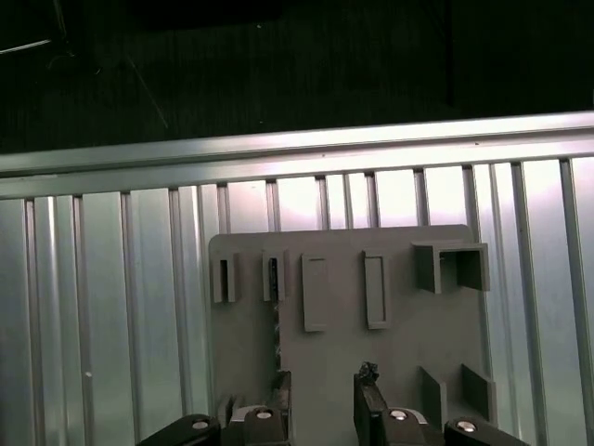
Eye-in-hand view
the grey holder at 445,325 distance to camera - 0.28 m
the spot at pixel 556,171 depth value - 0.29 m
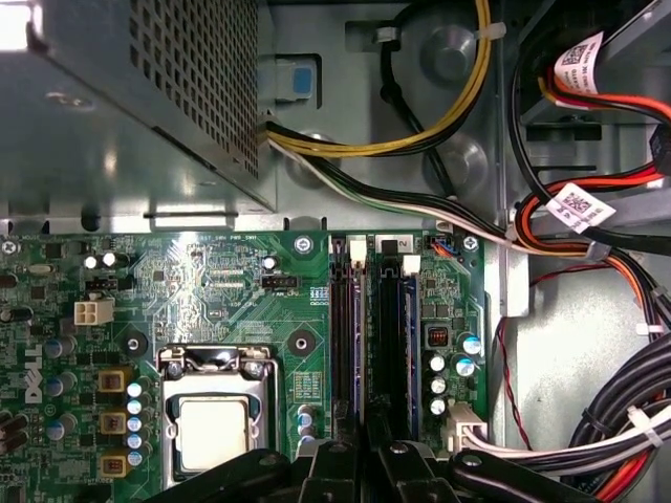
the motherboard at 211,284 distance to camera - 0.18 m
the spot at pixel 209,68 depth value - 0.10 m
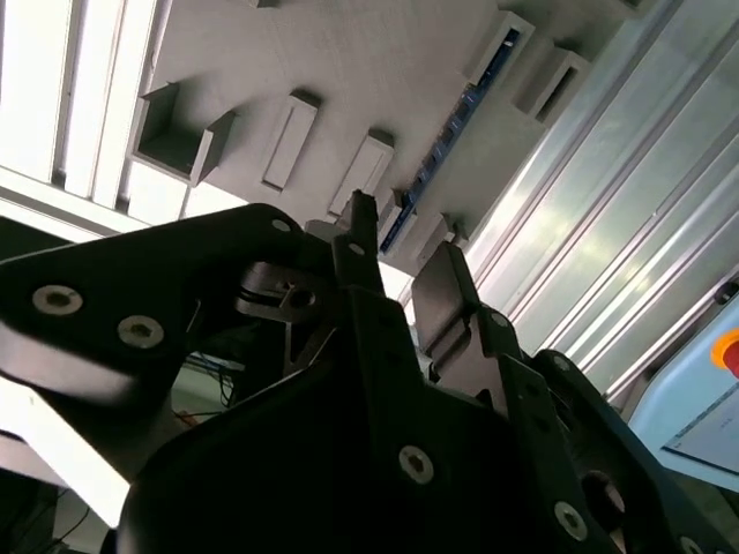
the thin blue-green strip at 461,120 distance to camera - 0.24 m
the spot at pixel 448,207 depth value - 0.28 m
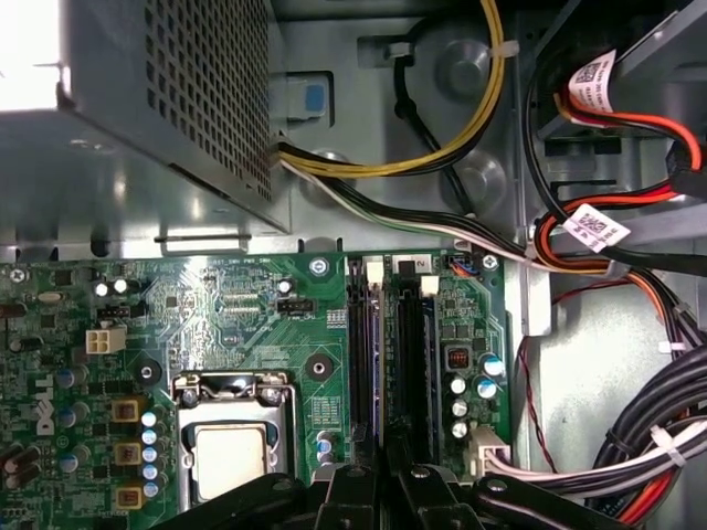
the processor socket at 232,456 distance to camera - 0.18 m
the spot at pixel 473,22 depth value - 0.20 m
